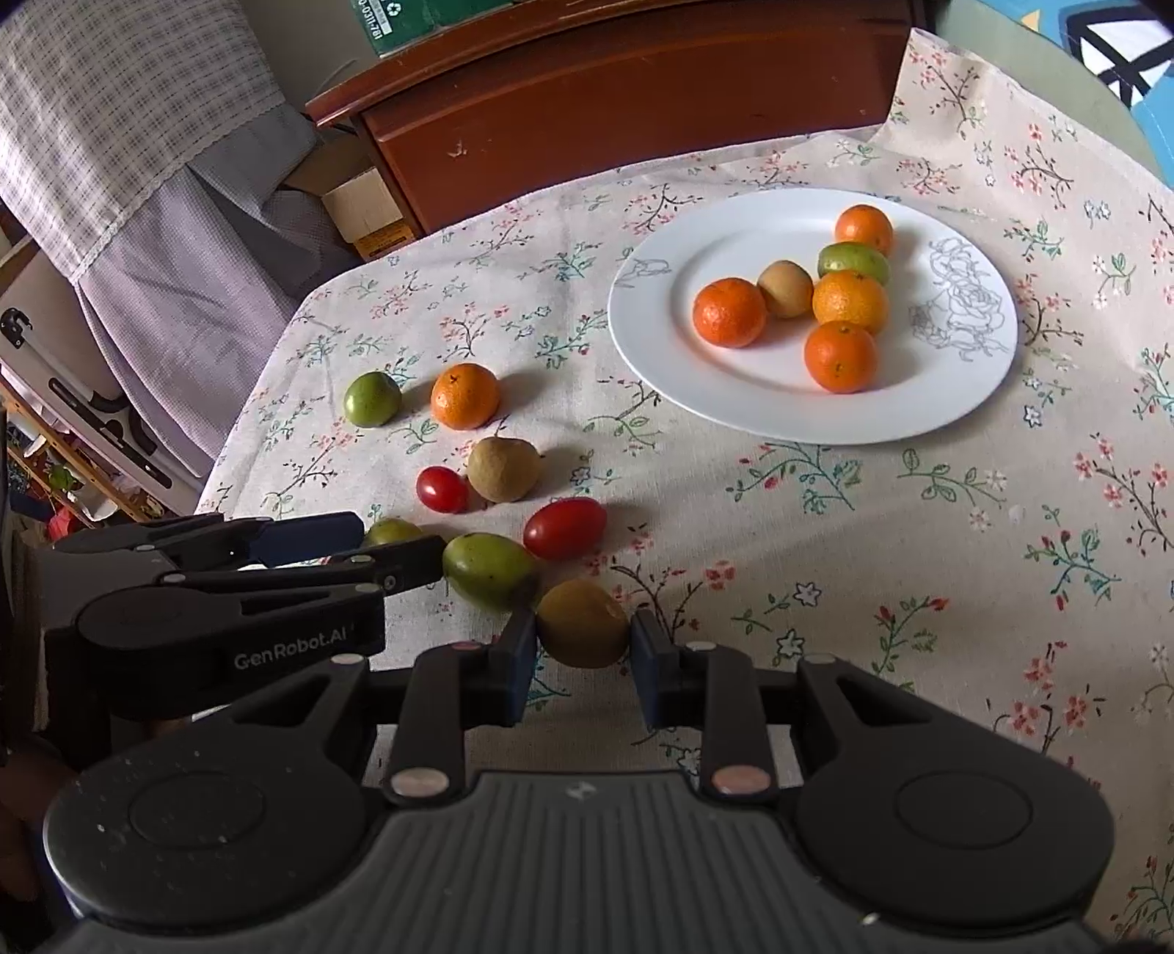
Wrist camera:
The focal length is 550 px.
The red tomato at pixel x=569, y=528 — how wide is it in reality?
approx. 21 mm

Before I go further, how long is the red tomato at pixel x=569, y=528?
approx. 30 mm

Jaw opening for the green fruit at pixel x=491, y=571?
approx. 34 mm

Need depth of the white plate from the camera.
approx. 195 mm

